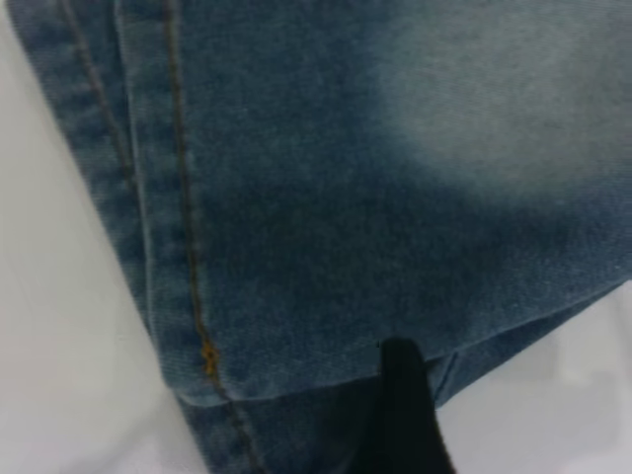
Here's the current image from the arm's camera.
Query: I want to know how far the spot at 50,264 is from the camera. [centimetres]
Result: 20.3 cm
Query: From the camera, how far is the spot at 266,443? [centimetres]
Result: 18.5 cm
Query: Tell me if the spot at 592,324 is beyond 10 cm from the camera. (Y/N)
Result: Y
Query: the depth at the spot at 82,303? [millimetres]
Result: 201 mm
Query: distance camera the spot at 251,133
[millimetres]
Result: 191 mm
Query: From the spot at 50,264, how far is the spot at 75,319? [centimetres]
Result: 2.0 cm
